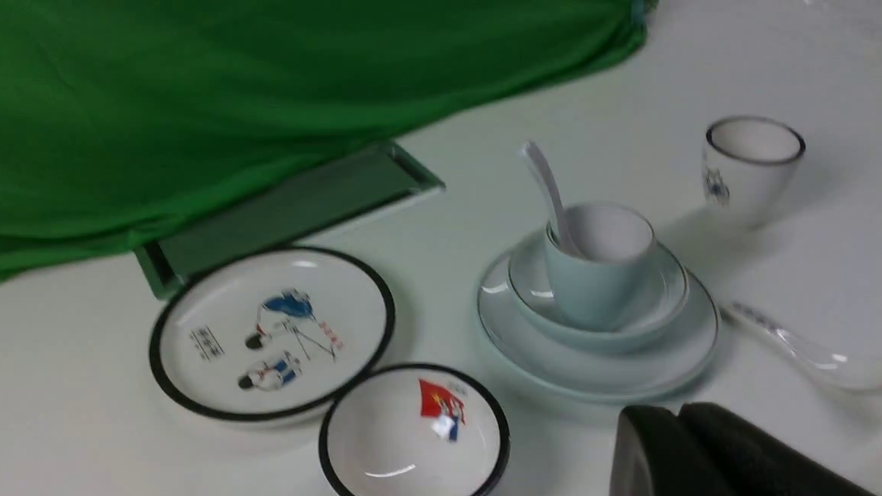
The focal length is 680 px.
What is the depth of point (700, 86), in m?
0.844
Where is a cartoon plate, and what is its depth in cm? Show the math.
Location: (272, 331)
Edges: (152, 370), (393, 307)
Apparent span = √((393 − 152)² + (370 − 307)²) = 249 px
Real span ≈ 18.9 cm
Distance = focal length × real span / apparent span = 680 × 18.9 / 249 = 51.6 cm
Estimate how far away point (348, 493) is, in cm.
38.7
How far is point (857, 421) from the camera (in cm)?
46.4
